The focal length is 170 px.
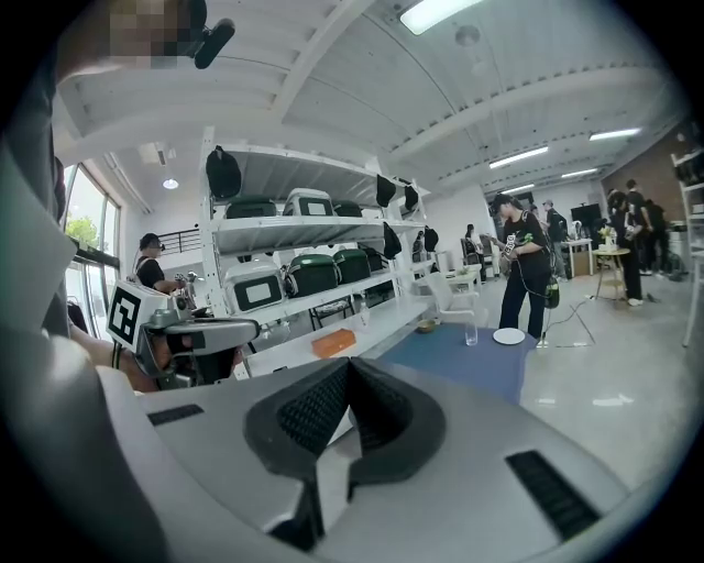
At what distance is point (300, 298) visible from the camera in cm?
88.0

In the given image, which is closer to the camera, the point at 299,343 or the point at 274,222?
the point at 274,222

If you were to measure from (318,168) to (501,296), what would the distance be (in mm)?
3787

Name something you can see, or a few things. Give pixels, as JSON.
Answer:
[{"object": "plate", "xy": [508, 335]}]

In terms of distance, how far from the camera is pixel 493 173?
3146 millimetres

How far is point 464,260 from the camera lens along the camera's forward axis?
14.837 ft

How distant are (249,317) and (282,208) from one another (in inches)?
42.93

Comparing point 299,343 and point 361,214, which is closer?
point 299,343

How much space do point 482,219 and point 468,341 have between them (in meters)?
5.161

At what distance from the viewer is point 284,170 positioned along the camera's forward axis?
37.22 inches

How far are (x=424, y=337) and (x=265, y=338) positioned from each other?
2838 millimetres

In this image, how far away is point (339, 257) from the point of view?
1166 mm

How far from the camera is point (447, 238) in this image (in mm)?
4902

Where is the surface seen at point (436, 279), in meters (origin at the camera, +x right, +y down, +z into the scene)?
(0.860, 0.023, 1.633)

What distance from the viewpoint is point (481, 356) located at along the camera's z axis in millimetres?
570

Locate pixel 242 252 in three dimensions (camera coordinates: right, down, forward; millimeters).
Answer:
(-831, -189, 1091)

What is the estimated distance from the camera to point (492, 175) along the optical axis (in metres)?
3.271
